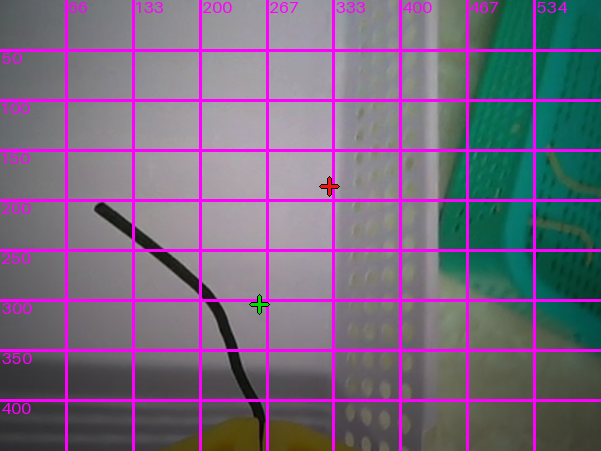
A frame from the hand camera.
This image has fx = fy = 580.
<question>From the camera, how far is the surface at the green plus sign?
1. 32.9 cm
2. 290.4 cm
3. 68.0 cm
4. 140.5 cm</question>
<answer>1</answer>
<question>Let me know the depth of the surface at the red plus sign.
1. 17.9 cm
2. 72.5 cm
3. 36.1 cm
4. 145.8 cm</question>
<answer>3</answer>
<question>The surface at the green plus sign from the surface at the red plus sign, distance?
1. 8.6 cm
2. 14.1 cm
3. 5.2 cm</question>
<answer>1</answer>
